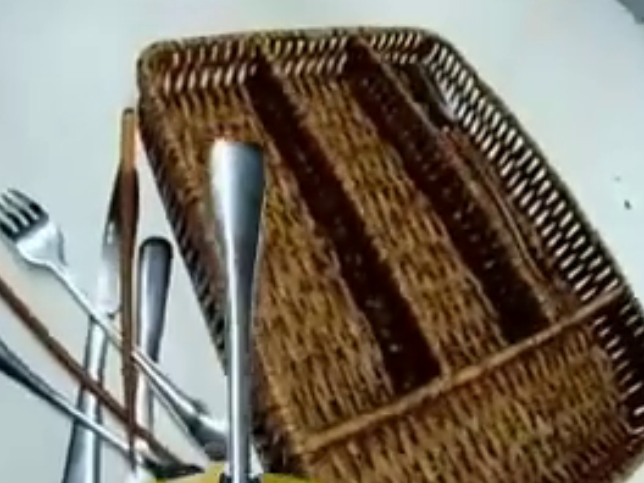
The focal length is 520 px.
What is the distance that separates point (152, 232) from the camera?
0.284 meters

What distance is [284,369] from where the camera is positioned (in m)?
0.258

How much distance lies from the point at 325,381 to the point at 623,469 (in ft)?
0.588

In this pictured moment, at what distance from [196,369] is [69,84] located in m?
0.234

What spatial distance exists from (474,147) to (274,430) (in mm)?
286

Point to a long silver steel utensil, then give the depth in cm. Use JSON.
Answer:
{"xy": [235, 237], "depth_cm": 13.5}

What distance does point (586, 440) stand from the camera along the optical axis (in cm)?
28.7

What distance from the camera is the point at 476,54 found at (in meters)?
0.519

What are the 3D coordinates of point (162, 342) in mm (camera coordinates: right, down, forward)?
(-80, 52, 250)

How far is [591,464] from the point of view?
276 mm

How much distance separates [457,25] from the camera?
0.548 meters

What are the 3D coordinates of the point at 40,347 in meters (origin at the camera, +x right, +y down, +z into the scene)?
(-0.140, 0.054, 0.228)

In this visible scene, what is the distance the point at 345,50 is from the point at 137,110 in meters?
0.166

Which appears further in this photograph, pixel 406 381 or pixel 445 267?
pixel 445 267

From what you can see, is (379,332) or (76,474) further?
(379,332)

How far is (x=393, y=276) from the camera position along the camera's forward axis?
262mm

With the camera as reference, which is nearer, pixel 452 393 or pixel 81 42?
pixel 452 393

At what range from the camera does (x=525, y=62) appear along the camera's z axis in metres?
0.551
